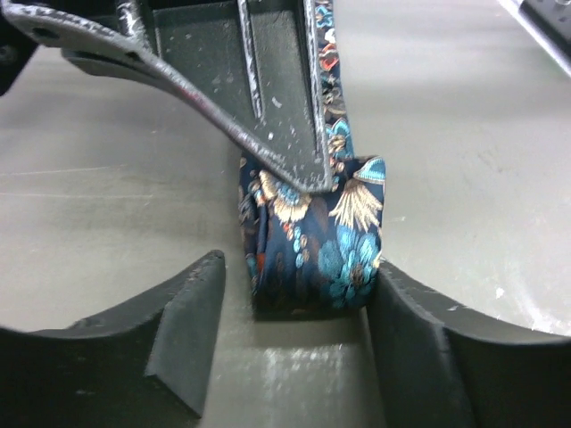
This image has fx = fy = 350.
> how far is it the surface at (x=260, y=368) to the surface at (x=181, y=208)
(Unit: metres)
Close to 0.084 m.
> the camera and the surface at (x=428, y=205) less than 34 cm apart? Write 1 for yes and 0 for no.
1
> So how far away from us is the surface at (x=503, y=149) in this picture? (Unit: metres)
Looks like 0.208 m.
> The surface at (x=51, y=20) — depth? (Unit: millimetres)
I'd estimate 109 mm.
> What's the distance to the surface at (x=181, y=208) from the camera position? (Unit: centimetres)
16.9 cm.
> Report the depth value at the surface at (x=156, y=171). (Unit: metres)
The camera is 0.182 m from the surface at (x=156, y=171).
